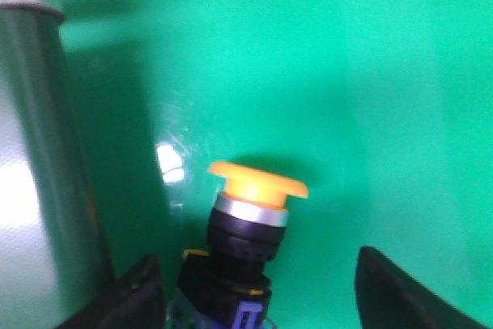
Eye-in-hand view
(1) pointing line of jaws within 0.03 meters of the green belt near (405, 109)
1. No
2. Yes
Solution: 1. No
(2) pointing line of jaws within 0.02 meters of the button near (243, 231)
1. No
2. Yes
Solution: 2. Yes
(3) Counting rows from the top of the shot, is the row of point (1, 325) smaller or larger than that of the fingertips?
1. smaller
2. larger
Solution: 2. larger
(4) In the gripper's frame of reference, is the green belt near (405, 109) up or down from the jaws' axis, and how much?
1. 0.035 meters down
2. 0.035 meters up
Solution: 2. 0.035 meters up
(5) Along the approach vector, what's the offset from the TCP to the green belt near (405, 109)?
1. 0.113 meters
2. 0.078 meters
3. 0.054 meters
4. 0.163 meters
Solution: 2. 0.078 meters
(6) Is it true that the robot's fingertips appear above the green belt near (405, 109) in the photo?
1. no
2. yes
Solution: 1. no
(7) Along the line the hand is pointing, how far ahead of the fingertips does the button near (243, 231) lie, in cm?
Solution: 2.4 centimeters.
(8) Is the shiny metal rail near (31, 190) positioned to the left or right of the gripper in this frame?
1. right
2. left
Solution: 2. left
